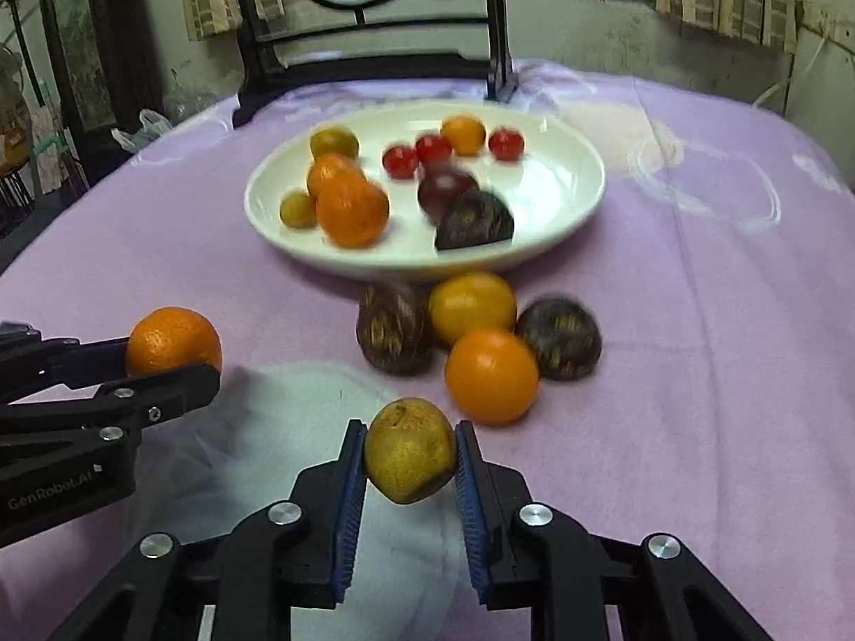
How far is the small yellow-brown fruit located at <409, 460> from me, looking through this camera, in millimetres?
101 mm
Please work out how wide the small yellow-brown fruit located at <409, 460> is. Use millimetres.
23 mm
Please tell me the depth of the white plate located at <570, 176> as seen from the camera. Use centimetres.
29.0 cm
